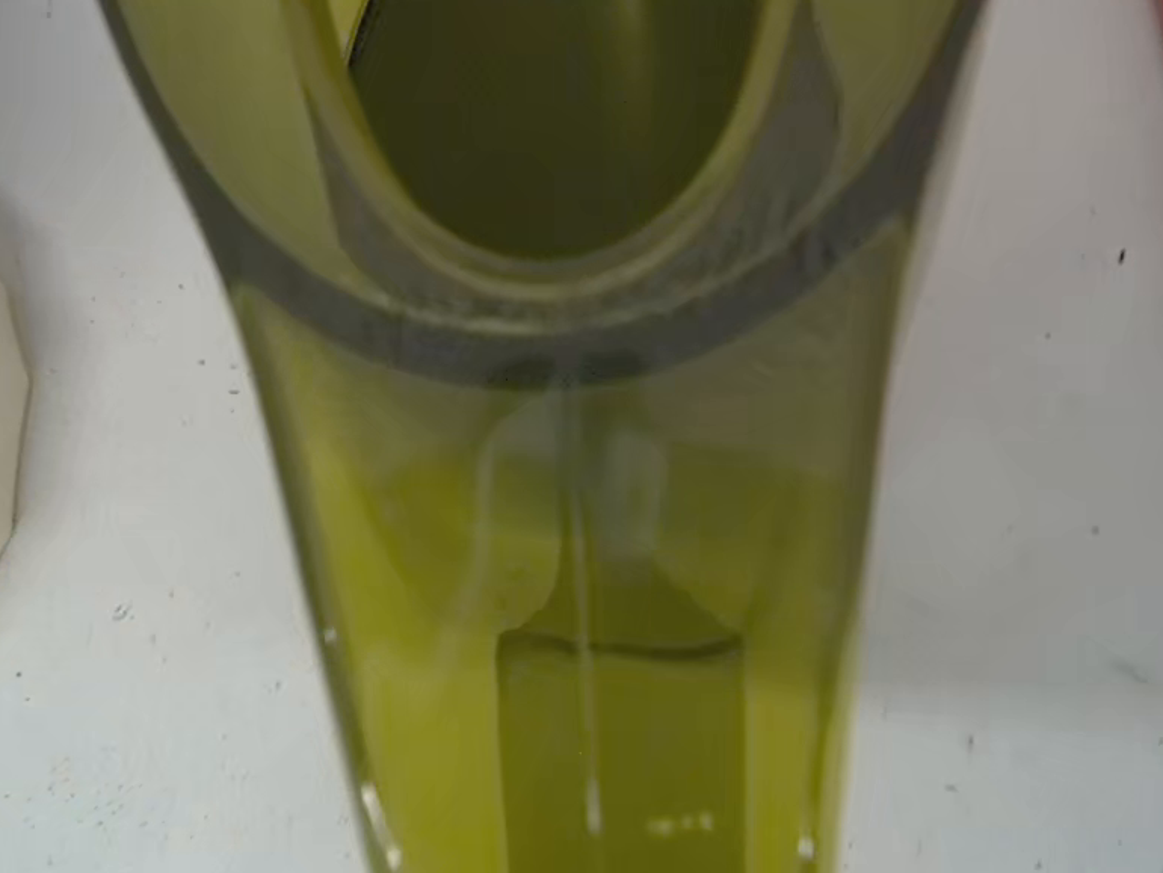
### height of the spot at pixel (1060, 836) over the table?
approx. 0 mm

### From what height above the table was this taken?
approx. 208 mm

